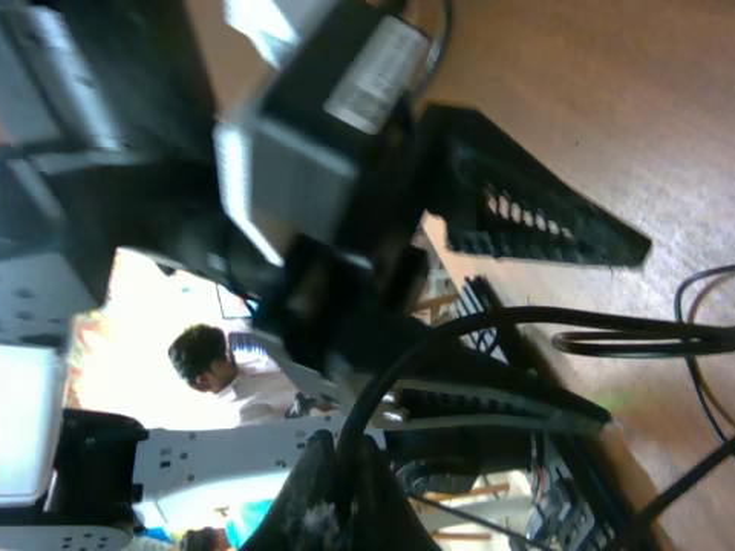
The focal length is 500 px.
Prompt: So how far away from us is the point at [545, 493] in this picture (centimetres)? Format: JSON
Response: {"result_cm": 43.4}

Prompt: The point at [118, 466] closer than 20 cm to the lens? Format: JSON
Response: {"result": false}

Prompt: Work out how far the point at [112, 441] is from the camera's viewpoint. I need it in centimetres. Format: JSON
Response: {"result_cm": 37.6}

Prompt: Need to know the nearer one: the point at [118, 58] or the point at [633, 141]. Format: JSON
Response: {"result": "point at [118, 58]"}

Prompt: I'd like to know the distance between the point at [118, 466] and the point at [633, 141]. I need it in centimetres. Format: JSON
Response: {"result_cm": 43.8}

Prompt: Report the depth value at the point at [685, 51]. I need it in centimetres. Format: JSON
Response: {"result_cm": 29.7}

Prompt: How much distance separates the camera from the point at [662, 86] (centimetres)? Format: JSON
Response: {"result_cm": 31.5}

